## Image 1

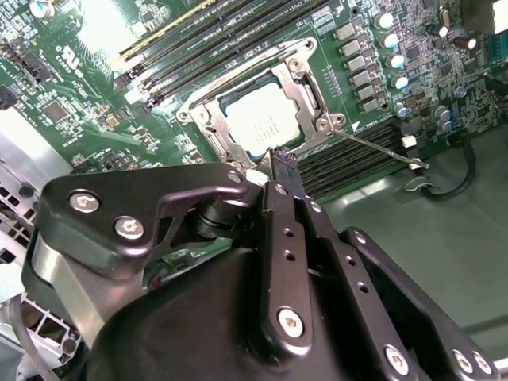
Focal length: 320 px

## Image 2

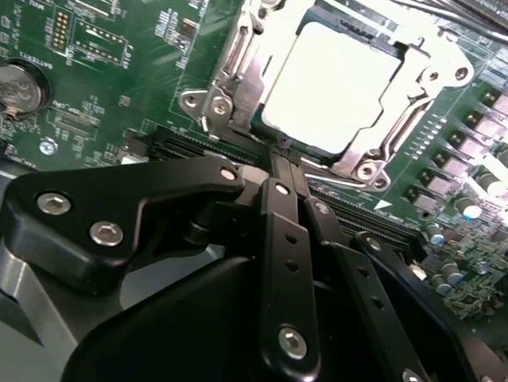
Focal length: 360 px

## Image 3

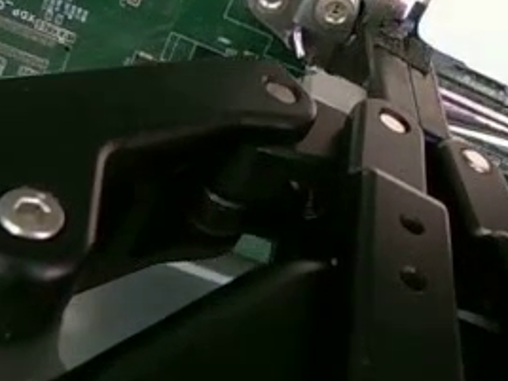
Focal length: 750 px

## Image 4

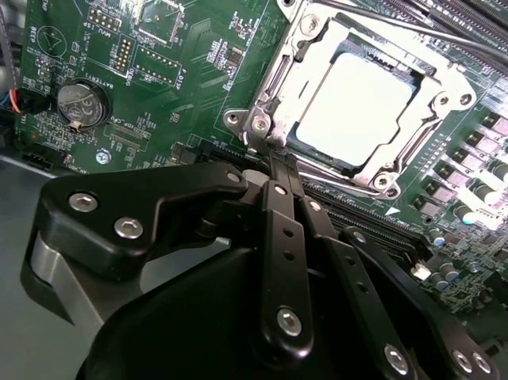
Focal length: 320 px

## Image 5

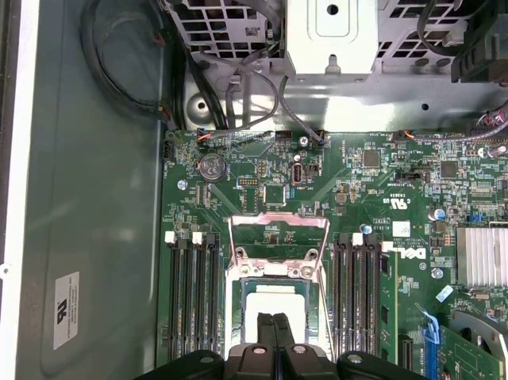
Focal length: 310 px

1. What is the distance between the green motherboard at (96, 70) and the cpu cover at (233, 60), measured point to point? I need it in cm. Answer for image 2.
5.7
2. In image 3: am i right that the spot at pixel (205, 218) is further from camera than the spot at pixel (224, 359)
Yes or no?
yes
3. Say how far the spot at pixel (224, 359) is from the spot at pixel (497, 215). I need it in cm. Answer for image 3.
5.3
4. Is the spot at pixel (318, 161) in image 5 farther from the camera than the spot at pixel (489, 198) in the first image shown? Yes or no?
yes
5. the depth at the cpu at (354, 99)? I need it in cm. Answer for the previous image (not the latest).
13.9
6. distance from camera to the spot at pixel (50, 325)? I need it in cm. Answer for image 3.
7.5
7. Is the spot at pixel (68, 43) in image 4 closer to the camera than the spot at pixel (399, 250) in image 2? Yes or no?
yes
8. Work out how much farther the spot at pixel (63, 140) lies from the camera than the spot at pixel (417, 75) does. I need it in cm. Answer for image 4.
2.1
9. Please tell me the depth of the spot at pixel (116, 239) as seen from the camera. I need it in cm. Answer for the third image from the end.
10.0
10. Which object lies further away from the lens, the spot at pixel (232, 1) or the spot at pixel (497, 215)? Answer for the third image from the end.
spot at pixel (232, 1)
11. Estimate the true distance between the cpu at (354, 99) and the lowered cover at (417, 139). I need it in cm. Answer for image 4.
4.0
